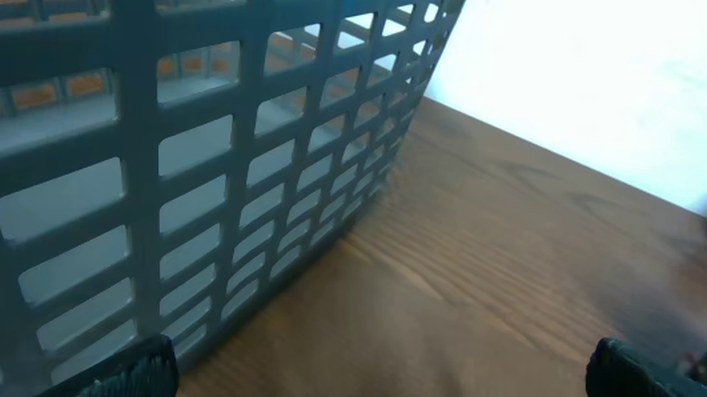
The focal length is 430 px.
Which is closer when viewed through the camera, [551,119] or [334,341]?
[334,341]

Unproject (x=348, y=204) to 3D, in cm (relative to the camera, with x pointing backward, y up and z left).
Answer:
(-28.5, -0.4, 0.3)

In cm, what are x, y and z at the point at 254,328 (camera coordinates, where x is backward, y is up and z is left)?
(-27.1, -8.1, 6.1)

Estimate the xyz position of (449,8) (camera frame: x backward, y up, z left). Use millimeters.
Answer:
(-234, 103, -53)

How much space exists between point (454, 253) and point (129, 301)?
0.898 ft

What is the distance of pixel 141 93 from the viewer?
100 millimetres

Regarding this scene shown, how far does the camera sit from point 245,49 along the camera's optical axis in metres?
0.12

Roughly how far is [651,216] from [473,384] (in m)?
0.37

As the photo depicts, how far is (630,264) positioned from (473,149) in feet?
0.69

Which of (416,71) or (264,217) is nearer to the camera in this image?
(264,217)

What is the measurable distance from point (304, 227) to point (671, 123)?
1.584 feet

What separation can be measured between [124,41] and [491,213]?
0.38 m

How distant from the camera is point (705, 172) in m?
0.50

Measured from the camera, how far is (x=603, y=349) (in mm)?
86

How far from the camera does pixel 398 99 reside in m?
0.25

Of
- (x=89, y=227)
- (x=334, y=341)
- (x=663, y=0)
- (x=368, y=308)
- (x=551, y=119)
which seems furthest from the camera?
(x=551, y=119)

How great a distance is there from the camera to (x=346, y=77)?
198mm

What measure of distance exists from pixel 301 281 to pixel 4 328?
20.8 centimetres

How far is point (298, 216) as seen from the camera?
220mm

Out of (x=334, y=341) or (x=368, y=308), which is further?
(x=368, y=308)

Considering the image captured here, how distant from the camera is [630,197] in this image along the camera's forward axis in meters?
0.51

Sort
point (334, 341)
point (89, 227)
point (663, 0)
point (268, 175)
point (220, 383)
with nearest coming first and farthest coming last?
1. point (89, 227)
2. point (268, 175)
3. point (220, 383)
4. point (334, 341)
5. point (663, 0)

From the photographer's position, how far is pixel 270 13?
0.12m
